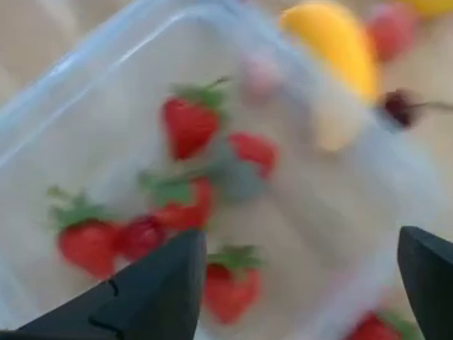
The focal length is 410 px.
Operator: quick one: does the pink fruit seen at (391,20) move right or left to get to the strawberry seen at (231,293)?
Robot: left
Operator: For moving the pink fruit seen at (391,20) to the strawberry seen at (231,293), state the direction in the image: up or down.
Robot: down
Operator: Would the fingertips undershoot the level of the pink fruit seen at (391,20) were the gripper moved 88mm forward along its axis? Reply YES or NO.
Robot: YES
